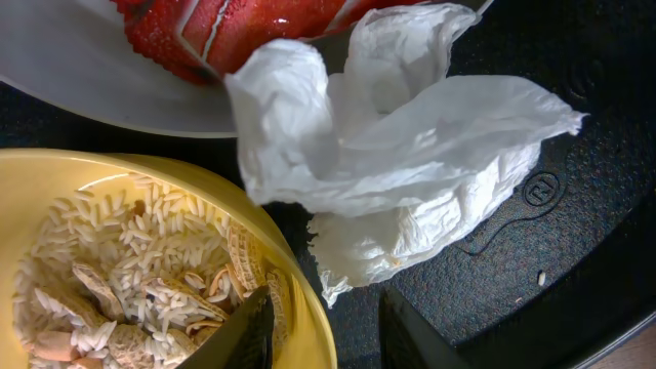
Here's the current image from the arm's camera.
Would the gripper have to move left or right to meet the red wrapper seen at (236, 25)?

left

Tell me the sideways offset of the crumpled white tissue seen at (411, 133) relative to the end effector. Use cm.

right by 1.7 cm

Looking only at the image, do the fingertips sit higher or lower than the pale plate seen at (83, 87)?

lower

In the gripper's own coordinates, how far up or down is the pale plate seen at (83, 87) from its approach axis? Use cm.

up by 5.7 cm

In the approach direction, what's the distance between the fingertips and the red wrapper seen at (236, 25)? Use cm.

2.2 cm

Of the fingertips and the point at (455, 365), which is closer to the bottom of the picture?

the point at (455, 365)

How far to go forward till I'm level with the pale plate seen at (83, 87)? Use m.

0.020 m

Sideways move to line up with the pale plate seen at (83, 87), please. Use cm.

left by 6.5 cm

